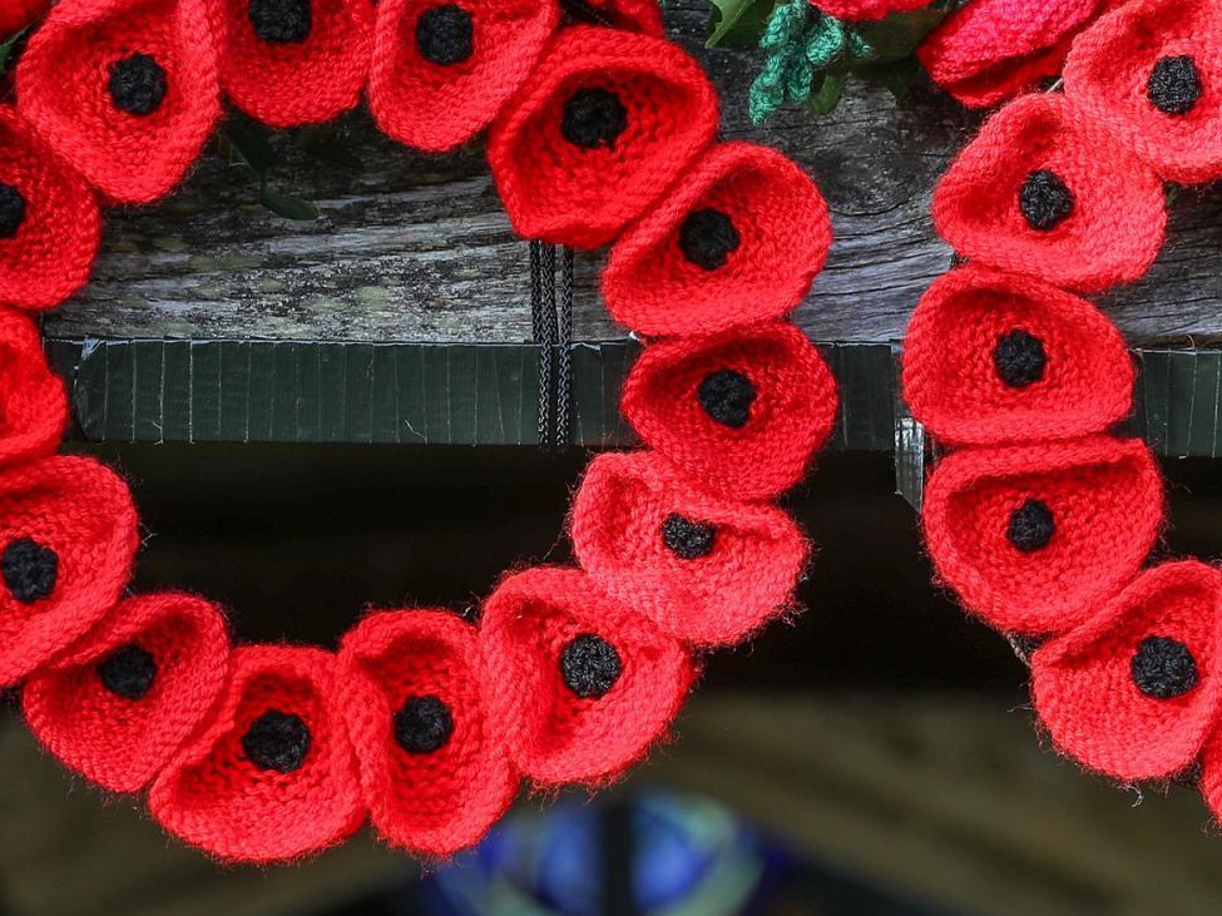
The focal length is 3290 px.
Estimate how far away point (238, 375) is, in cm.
93.7
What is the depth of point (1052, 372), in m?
0.932
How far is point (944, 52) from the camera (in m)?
0.930
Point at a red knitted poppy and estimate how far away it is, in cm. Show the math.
Position in the image: (424, 731)
Endpoints: (396, 609), (453, 850)
Apparent size = sqrt((453 - 396)^2 + (850 - 609)^2) = 248 px
Real size: about 7.1 cm
Depth = focal length * real size / apparent size = 3290 * 7.1 / 248 = 94.2 cm
